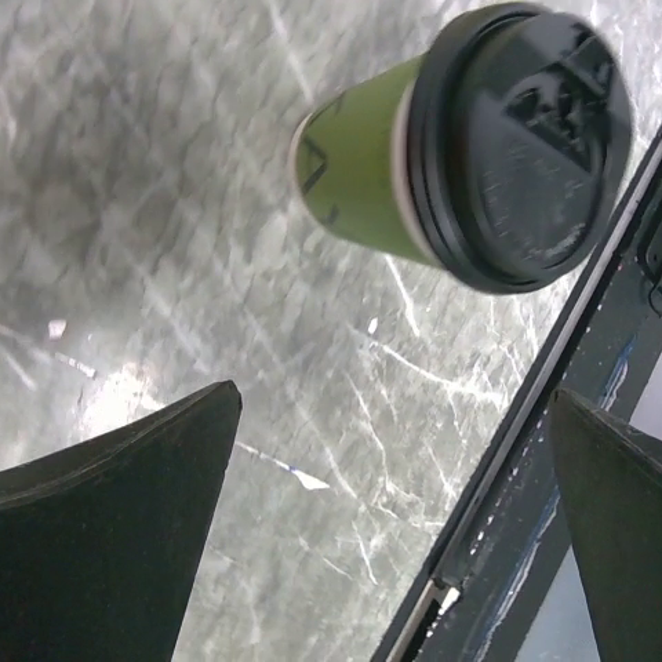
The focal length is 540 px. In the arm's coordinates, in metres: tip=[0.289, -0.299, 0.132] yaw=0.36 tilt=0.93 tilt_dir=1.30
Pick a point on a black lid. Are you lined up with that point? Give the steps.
Black lid: pixel (519, 124)
Spot straight below the gripper: (236, 335)
Gap right in the image ≈ 0.040 m
Gap up in the image ≈ 0.076 m
Image right, in the arm's axes = (cos(yaw), sin(yaw)) = (cos(0.36), sin(0.36)) = (0.936, 0.352)
Image up, in the arm's axes = (-sin(yaw), cos(yaw)) = (-0.352, 0.936)
Move = gap right × image right + gap up × image up = 0.040 × (0.936, 0.352) + 0.076 × (-0.352, 0.936) = (0.011, 0.085) m
New position = tip + move = (0.289, -0.299) + (0.011, 0.085) = (0.300, -0.214) m
Length of the move = √(0.011² + 0.085²) = 0.086 m
Lined up (within 0.02 m)? 0.086 ≥ 0.02, so no
